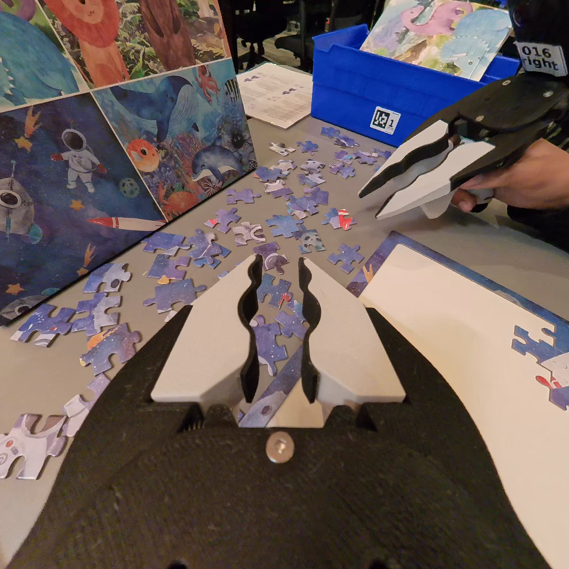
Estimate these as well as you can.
Which of these two is further from the camera: the surface at <251, 287>, the surface at <355, 259>?
surface at <355, 259>
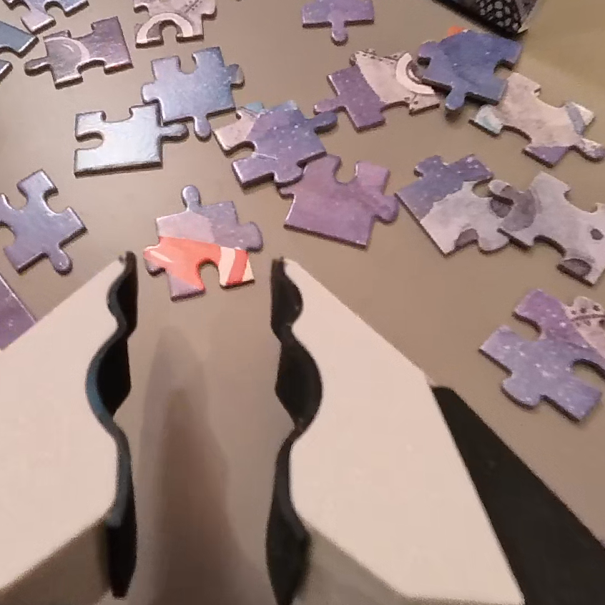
Which of these two is further from the camera: the surface at <7, 24>, the surface at <400, 506>?
surface at <7, 24>
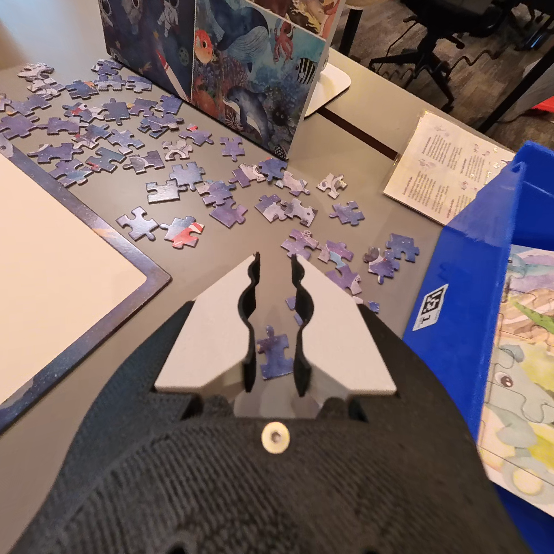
Which of these two is further from the camera: the surface at <449, 2>, the surface at <16, 477>?
surface at <449, 2>
